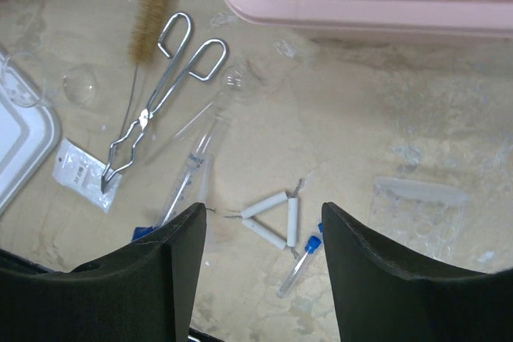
how far do I still have to push forward to be even with the pink tub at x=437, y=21
Answer in a sentence.
=> The pink tub lies ahead of the gripper tips, along the gripper axis, by 3.0 inches.
What direction, left or right, puts the gripper in line with the pink tub? Answer in a sentence.
=> Relative to my fingers, the pink tub is on my right.
